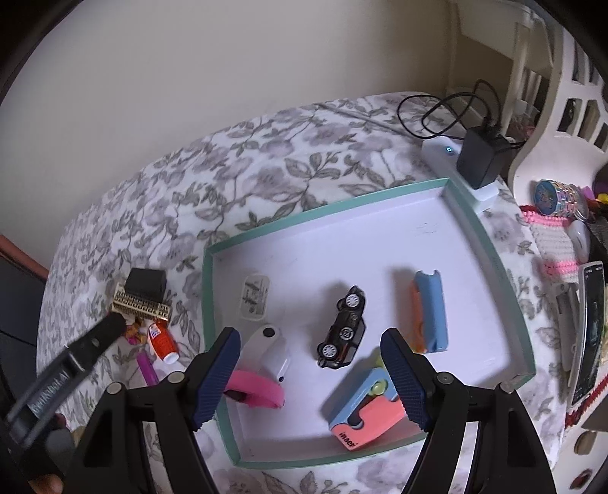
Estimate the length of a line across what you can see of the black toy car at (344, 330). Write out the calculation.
Actual size ≈ 6.7 cm
Opposite edges: (329, 367), (362, 291)
Size in the image = sqrt((362 - 329)^2 + (367 - 291)^2) = 83 px
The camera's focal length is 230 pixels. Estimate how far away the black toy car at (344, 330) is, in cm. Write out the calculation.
Distance = focal length * actual size / size in the image = 230 * 6.7 / 83 = 18.6 cm
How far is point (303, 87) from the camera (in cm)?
36.8
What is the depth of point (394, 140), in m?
0.291
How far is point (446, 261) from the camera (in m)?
0.209
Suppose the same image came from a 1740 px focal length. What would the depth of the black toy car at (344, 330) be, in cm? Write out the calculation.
Distance = focal length * actual size / size in the image = 1740 * 6.7 / 83 = 140.5 cm
